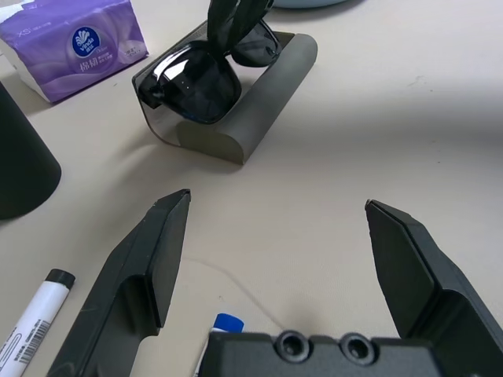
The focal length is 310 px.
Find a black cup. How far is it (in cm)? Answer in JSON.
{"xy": [30, 170], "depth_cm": 20.5}
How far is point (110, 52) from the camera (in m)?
0.319
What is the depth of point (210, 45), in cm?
23.1
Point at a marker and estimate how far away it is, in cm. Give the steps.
Location: (20, 347)
Endpoints: (21, 316), (46, 331)
Size in pixels = √((46 − 21)² + (331 − 316)²) = 29 px
True size ≈ 1.4 cm
Depth = focal length × true size / size in pixels = 310 × 1.4 / 29 = 15.0 cm
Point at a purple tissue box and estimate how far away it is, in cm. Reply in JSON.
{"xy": [64, 45], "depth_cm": 28.5}
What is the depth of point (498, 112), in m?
0.234
